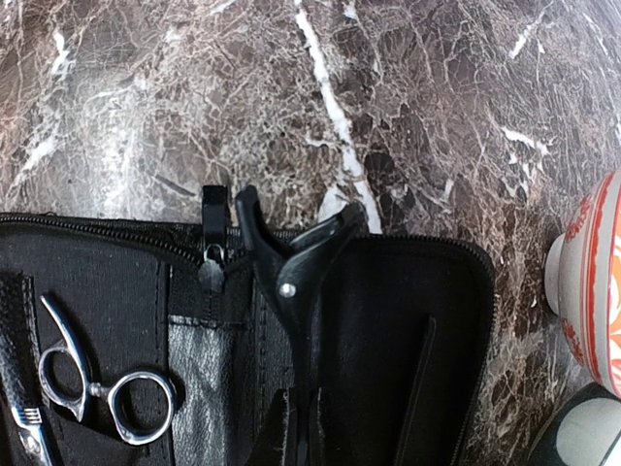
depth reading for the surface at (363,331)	4.3 inches
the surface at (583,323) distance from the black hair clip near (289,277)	4.6 inches
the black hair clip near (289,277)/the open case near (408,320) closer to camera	the black hair clip
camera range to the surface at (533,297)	5.7 inches
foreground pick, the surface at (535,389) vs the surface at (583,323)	the surface at (583,323)
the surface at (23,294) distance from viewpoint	3.7 inches
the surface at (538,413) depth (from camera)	5.7 inches
